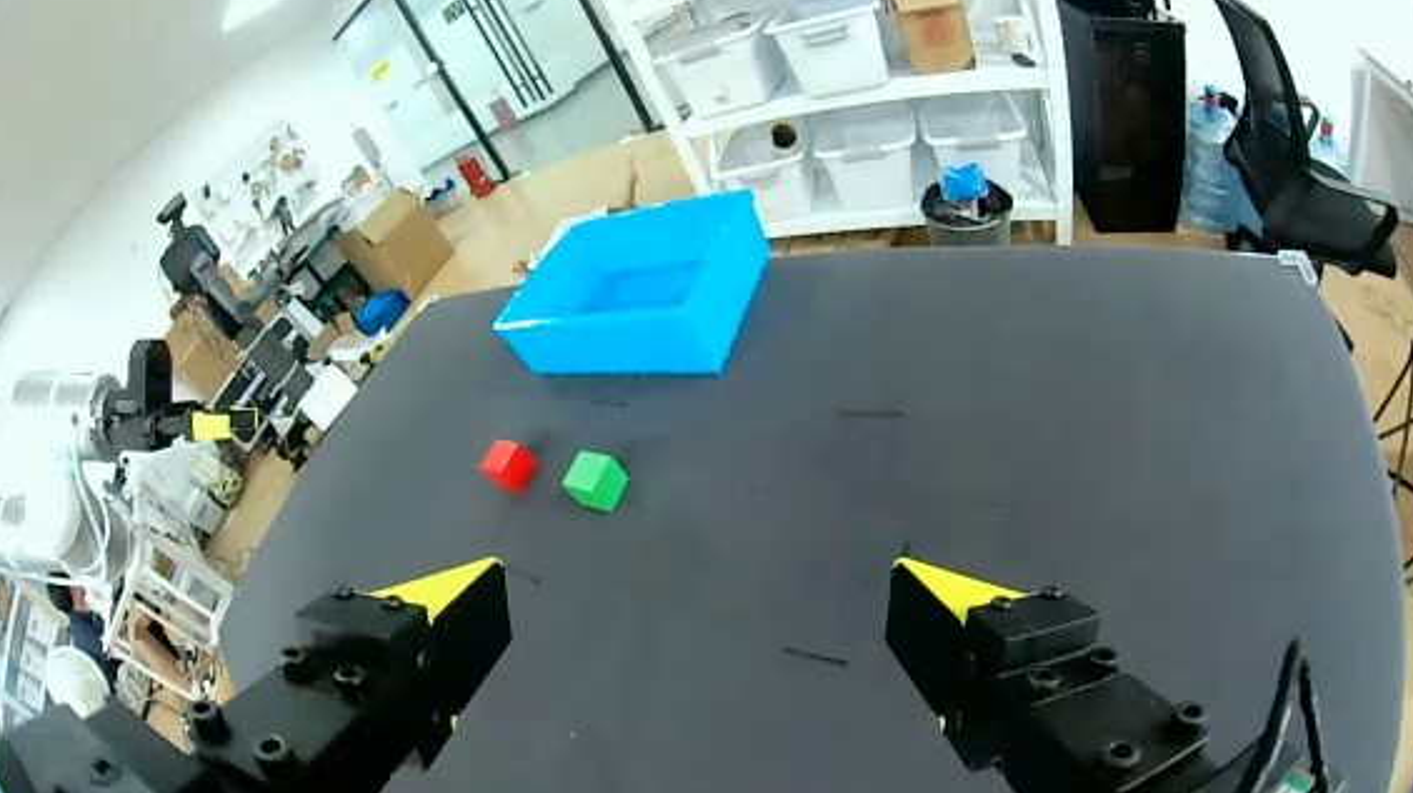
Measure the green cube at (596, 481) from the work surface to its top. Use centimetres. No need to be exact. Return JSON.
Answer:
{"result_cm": 3}
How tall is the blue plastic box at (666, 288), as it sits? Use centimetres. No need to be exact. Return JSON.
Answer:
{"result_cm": 7}
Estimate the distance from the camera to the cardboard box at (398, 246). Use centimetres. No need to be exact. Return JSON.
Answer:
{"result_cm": 301}
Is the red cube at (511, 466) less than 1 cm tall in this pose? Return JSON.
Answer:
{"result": false}
